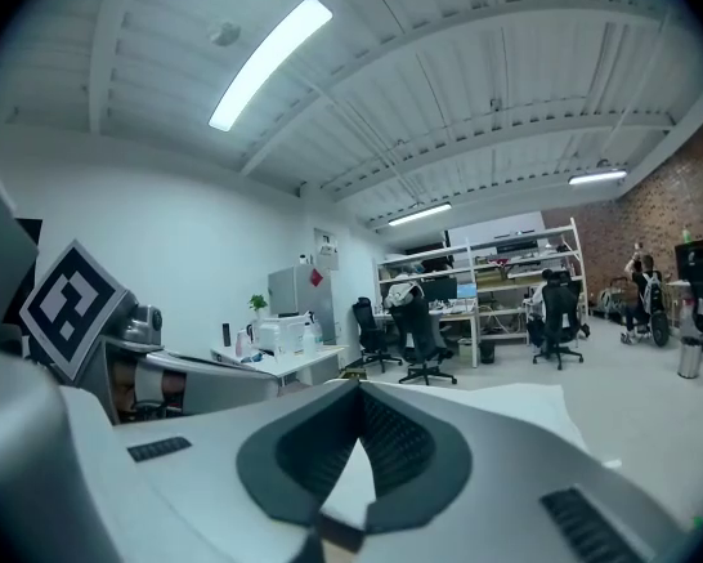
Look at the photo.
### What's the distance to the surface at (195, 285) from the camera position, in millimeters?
1468 millimeters

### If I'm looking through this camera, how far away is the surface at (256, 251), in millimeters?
2020 millimeters

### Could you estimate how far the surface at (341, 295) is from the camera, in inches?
110.1 inches

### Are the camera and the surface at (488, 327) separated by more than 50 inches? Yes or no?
Yes

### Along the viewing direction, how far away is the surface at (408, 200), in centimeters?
336.5 centimeters

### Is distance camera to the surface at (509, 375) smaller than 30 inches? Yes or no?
No

